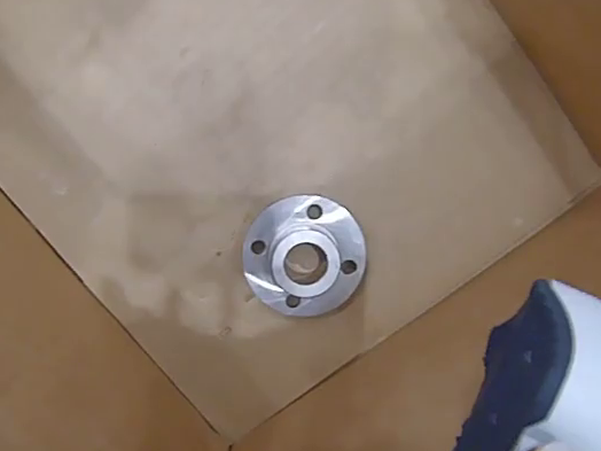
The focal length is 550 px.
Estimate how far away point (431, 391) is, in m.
0.202
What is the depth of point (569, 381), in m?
0.077
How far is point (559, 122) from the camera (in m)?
0.233
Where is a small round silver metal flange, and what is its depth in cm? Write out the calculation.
Position in the image: (303, 255)
Endpoints: (242, 255), (365, 255)
Span in pixels = 365 - 242 = 123 px
Actual span ≈ 5.5 cm
Depth = focal length * actual span / span in pixels = 550 * 5.5 / 123 = 24.6 cm
